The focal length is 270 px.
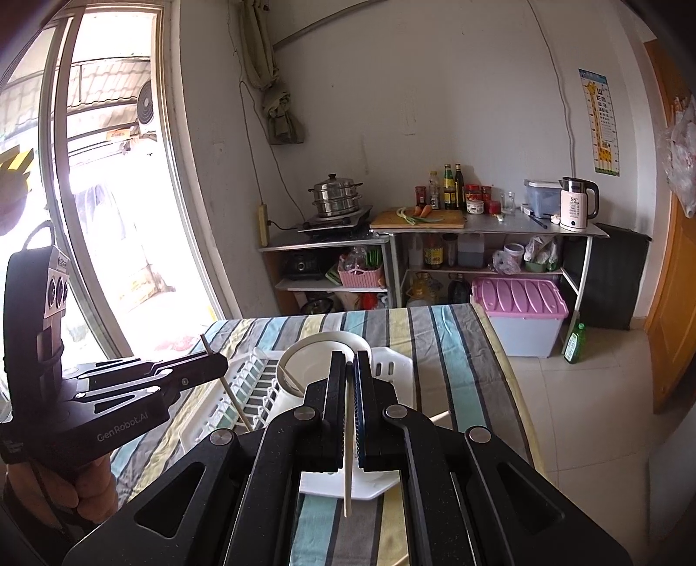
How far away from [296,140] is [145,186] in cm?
196.5

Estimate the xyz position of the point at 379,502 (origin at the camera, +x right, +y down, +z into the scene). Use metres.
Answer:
(0.042, 0.261, 0.256)

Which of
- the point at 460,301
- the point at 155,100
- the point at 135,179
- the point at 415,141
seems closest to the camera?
the point at 155,100

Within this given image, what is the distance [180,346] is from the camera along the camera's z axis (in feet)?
6.302

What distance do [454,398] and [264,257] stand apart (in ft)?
4.369

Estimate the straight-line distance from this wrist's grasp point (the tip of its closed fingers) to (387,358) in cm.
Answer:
36.8

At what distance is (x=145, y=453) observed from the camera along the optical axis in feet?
1.078

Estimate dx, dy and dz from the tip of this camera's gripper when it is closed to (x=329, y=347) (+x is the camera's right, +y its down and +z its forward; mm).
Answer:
(-30, 56, 316)

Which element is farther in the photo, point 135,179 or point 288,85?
point 135,179

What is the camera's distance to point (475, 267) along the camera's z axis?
4.625 feet

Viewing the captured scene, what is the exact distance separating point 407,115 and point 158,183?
241.1 cm

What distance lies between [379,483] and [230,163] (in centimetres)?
143.5

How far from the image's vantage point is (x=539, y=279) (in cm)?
127.9

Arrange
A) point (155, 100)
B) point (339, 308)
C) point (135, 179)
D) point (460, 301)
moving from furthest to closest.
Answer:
point (135, 179) > point (339, 308) > point (460, 301) > point (155, 100)

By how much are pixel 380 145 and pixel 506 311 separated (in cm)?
115.3

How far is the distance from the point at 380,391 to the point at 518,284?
153.6 cm

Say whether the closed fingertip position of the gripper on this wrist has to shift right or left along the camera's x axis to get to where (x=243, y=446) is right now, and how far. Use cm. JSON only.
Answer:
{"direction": "left", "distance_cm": 3.3}

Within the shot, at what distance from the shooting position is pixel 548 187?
0.981m

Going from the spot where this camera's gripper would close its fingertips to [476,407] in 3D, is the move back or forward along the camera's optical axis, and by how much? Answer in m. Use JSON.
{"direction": "forward", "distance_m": 0.222}

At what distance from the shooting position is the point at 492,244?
1.403 m

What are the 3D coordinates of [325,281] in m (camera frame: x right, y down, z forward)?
(-0.114, -0.059, 1.487)

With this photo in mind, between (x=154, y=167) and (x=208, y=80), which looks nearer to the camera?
(x=208, y=80)

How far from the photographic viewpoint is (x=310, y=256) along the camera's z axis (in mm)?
1533

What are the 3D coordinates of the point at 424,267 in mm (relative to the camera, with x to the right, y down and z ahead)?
(458, -144, 1522)

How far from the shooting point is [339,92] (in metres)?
1.311

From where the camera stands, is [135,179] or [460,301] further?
[135,179]

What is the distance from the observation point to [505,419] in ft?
1.035
